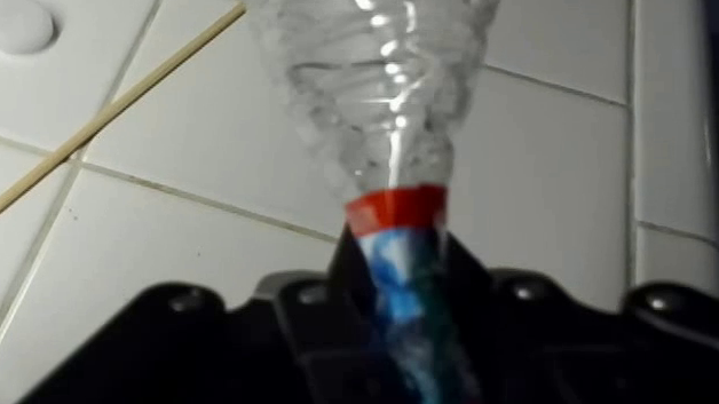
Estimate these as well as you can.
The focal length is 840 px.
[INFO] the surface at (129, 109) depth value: 34.3 cm.
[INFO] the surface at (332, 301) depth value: 12.5 cm.
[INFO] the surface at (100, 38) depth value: 36.2 cm.
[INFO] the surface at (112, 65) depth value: 35.4 cm.
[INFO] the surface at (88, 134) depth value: 33.1 cm.
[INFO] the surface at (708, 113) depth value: 40.8 cm.
